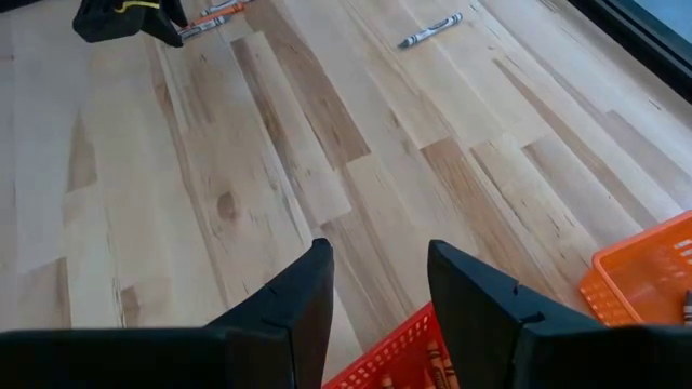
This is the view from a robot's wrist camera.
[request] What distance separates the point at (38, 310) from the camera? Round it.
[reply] 31 centimetres
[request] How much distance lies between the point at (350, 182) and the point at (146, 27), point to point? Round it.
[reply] 27 centimetres
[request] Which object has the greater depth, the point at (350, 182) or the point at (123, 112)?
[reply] the point at (123, 112)
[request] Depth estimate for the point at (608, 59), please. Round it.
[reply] 39 centimetres
